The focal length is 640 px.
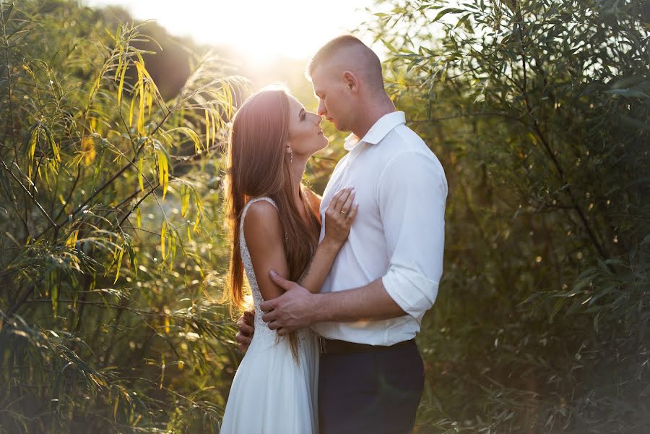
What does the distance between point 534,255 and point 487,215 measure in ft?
1.20

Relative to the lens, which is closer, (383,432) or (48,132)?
(383,432)

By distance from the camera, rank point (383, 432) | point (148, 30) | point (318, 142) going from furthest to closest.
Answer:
point (148, 30) → point (318, 142) → point (383, 432)

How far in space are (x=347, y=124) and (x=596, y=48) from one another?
113 cm

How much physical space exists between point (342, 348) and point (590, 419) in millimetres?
1324

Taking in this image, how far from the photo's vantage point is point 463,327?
12.6ft

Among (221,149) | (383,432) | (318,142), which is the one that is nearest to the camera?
(383,432)

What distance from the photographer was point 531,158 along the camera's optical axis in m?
3.27

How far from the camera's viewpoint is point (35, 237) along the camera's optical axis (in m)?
2.68

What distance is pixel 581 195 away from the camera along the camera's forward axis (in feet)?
10.1

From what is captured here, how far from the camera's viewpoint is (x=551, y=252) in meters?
3.81

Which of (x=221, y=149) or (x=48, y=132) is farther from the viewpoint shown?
(x=221, y=149)

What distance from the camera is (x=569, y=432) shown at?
2721 millimetres

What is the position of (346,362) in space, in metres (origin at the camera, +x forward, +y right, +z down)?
(1.95, 0.06, 0.44)

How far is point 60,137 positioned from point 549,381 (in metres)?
2.50

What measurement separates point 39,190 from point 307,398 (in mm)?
1693

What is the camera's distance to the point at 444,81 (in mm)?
3252

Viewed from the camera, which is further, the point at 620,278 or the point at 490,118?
the point at 490,118

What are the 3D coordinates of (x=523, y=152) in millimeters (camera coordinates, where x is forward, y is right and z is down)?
(3355, 1040, -334)

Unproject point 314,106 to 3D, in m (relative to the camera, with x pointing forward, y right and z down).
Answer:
(3.71, -0.06, -0.64)

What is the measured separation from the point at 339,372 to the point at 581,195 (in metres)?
1.72

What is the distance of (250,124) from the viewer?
2188mm

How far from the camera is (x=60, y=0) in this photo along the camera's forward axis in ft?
10.5
